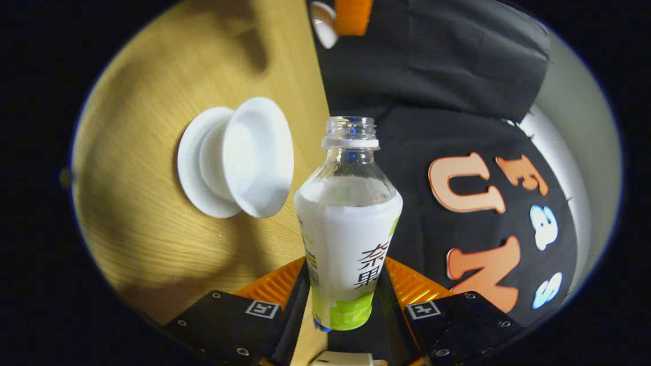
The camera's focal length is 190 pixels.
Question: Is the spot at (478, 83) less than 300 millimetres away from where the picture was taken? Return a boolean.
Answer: false

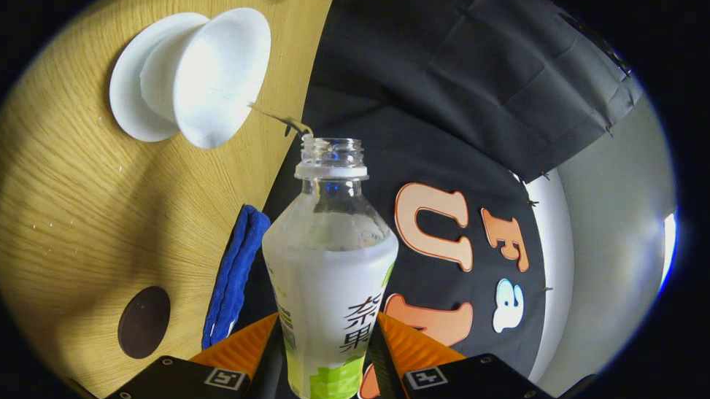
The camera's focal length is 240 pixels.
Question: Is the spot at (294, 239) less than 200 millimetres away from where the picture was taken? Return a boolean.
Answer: true

